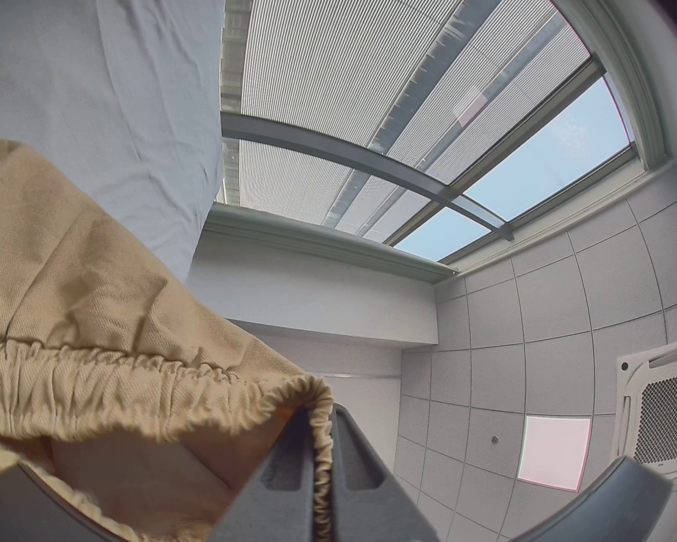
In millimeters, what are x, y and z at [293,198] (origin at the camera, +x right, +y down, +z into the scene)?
(-353, -584, 1714)

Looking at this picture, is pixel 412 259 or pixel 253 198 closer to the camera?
pixel 253 198

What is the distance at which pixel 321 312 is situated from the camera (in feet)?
7.024

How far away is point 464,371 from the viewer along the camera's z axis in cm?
212.4

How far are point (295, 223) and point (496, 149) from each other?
63.44 inches

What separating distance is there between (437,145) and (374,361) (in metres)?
2.640

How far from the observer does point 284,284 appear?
2067mm

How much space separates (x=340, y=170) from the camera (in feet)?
4.804

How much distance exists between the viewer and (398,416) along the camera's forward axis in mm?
2812

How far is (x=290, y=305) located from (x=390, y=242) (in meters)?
1.238

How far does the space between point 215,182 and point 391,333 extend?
86.41 inches

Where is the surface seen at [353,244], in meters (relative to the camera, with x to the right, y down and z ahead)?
(0.140, -0.252, 2.075)

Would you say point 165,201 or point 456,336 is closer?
point 165,201

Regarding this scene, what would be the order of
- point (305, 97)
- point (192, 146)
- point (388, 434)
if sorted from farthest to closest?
point (388, 434)
point (305, 97)
point (192, 146)

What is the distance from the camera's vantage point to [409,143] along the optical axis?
4.336 ft

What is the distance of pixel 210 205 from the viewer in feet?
3.997

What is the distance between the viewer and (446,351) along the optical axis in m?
2.435

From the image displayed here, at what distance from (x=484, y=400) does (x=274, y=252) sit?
2.603m

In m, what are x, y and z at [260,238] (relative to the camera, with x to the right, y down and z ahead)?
(-0.716, -0.311, 1.954)

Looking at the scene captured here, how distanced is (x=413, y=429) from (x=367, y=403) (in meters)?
0.754

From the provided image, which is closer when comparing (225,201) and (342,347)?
(225,201)

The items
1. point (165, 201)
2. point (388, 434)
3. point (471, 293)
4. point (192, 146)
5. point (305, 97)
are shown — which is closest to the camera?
point (165, 201)

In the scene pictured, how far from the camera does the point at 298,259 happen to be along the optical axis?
7.217 feet
